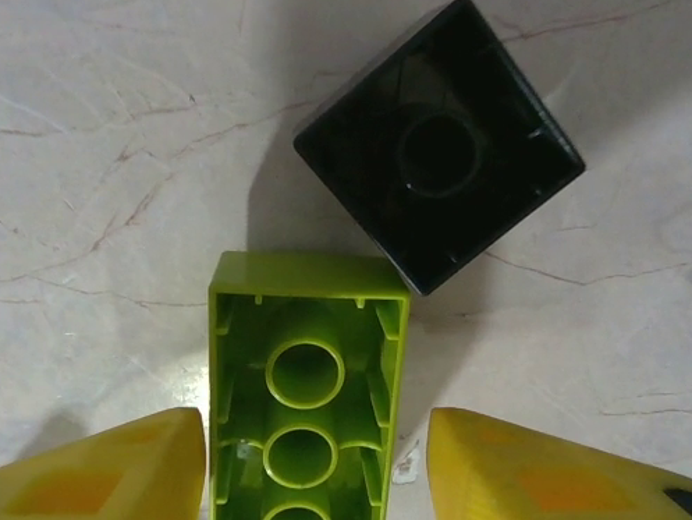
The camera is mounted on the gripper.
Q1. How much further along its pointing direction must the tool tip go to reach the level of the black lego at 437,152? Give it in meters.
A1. Approximately 0.009 m

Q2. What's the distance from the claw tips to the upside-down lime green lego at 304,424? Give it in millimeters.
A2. Approximately 3 mm

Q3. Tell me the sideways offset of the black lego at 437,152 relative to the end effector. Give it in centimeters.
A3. Right by 1.8 cm

